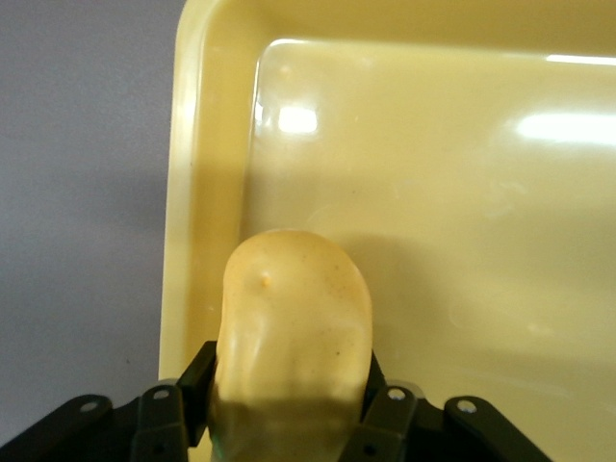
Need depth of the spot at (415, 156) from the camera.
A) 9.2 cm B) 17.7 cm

B)

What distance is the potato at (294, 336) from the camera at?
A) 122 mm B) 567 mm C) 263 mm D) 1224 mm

A)

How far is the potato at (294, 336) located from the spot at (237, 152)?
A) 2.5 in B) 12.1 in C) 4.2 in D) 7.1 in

C)

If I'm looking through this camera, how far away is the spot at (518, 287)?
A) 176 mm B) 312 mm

A)

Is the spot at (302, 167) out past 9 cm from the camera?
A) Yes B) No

A)

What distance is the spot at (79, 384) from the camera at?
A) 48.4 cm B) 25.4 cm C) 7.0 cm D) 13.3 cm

B)

